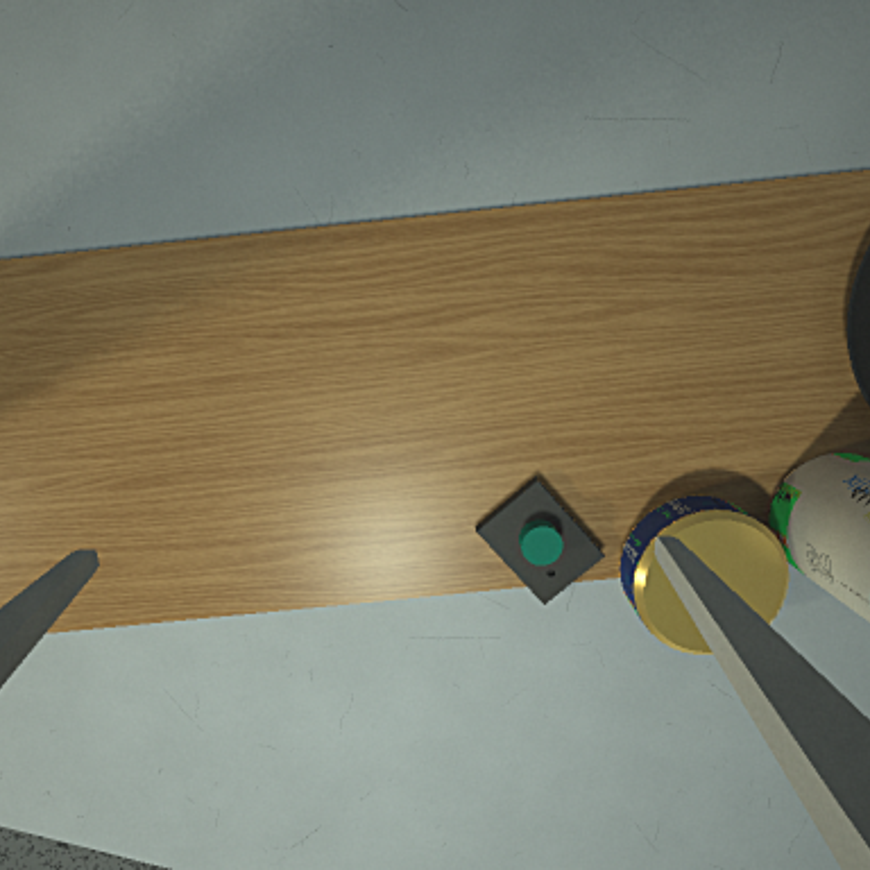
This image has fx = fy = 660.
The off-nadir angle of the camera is 12°.
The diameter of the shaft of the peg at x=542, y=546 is 1 inch.
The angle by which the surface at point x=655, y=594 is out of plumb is 89°.
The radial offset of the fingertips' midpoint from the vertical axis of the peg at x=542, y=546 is 5 inches.
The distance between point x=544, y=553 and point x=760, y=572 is 5 inches.
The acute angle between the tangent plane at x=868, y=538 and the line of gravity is 0°.
